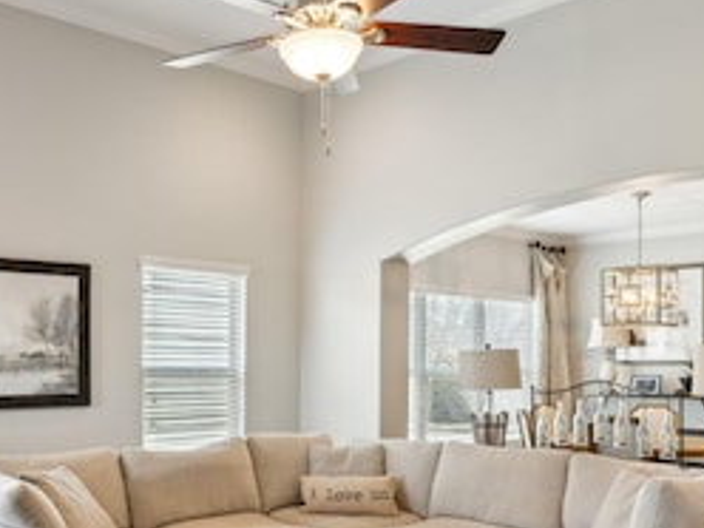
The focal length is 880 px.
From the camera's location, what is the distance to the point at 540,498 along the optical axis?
449 centimetres

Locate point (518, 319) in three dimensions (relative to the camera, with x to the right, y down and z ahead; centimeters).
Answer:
(184, 66, 999)

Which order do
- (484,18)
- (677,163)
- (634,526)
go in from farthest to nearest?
(484,18) > (677,163) > (634,526)

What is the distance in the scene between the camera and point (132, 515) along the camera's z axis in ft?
14.7

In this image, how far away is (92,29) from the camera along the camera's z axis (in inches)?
224

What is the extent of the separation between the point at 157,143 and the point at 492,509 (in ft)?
10.7

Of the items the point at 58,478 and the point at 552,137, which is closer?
the point at 58,478

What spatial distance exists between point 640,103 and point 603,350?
5983 millimetres

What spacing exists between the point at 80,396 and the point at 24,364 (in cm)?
43

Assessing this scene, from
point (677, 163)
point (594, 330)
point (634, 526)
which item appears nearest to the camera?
point (634, 526)

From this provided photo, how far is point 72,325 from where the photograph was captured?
5380 mm

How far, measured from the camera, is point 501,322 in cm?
971

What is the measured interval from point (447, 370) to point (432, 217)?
302cm

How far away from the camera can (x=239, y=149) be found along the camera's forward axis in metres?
6.49

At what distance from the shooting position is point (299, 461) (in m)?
5.27

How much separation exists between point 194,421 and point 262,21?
2.71 metres

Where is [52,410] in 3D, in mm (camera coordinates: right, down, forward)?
(-1873, 915, 5269)

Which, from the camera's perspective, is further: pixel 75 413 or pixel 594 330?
pixel 594 330

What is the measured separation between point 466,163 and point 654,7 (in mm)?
1390

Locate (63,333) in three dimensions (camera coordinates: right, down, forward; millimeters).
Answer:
(-1808, 442, 5340)

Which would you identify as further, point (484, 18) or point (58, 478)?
point (484, 18)

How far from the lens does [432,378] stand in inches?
331

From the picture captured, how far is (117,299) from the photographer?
5661 millimetres
